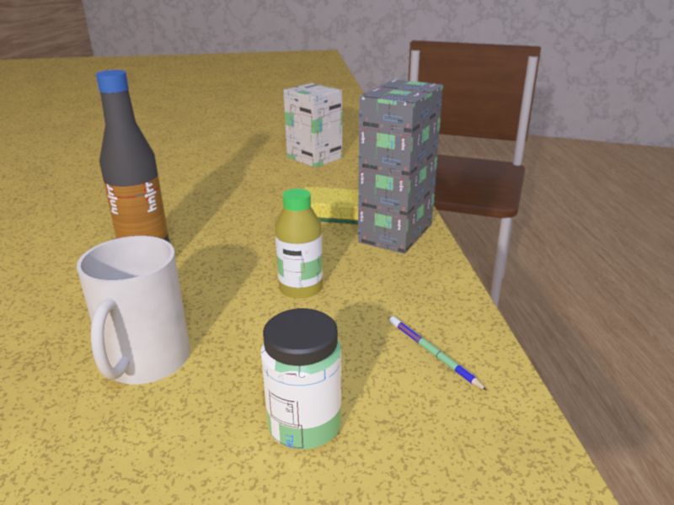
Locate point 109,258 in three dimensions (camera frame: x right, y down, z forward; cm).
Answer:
(-21.3, 0.6, 54.5)

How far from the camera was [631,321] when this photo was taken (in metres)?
1.989

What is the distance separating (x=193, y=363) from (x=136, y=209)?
0.203 m

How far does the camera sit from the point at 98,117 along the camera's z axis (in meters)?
1.285

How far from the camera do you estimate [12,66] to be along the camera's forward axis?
177.6cm

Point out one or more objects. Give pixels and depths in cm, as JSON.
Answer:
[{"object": "bottle", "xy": [128, 165], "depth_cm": 63.1}, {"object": "box", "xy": [313, 124], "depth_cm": 96.8}, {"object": "mug", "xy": [135, 309], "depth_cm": 49.5}, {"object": "jar", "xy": [302, 378], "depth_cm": 42.1}]

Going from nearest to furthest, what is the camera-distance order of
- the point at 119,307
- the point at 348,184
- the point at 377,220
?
1. the point at 119,307
2. the point at 377,220
3. the point at 348,184

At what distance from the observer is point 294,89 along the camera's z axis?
39.01 inches

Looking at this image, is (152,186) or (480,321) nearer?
(480,321)

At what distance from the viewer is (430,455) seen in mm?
457

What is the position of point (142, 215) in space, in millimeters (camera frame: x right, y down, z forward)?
(-220, -42, 663)

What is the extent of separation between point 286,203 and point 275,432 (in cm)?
24.5

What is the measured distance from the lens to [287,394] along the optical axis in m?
0.430

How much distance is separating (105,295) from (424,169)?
1.345 feet

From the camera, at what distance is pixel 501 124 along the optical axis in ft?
6.498

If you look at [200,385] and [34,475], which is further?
[200,385]

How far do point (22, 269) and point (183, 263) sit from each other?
0.194 meters

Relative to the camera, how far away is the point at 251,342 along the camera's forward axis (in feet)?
1.913
